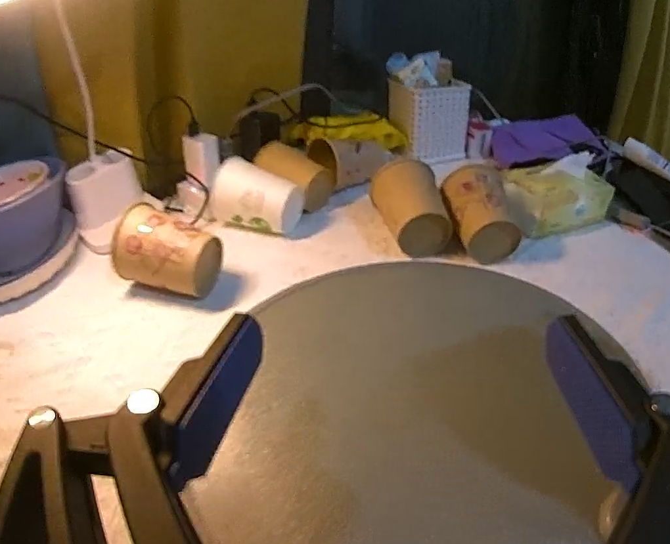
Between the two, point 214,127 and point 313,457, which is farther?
point 214,127

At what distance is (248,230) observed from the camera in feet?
1.35

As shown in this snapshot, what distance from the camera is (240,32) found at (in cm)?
39.7

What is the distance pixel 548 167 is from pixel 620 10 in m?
0.83

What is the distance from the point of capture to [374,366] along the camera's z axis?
262 mm

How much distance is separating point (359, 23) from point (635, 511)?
2.183 ft

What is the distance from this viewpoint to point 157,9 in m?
0.34

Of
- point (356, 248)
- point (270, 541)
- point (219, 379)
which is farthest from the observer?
point (356, 248)

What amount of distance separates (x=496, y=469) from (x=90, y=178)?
0.44 meters

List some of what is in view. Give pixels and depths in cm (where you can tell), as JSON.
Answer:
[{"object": "white cup", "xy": [256, 205], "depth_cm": 38.2}, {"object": "round grey mat", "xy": [404, 420], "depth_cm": 22.7}, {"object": "plate", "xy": [6, 186]}, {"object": "printed cup", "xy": [167, 251], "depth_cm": 29.7}]

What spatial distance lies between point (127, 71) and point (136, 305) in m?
0.25

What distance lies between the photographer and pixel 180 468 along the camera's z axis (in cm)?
7.3

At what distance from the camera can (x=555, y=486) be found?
176 millimetres

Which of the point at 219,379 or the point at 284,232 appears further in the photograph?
the point at 284,232

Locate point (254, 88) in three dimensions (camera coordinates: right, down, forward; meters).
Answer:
(-0.105, -0.219, 0.451)

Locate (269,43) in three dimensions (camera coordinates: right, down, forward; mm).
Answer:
(-88, -269, 427)

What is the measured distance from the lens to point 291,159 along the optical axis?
0.43 m

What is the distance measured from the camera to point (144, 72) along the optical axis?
37.4 centimetres
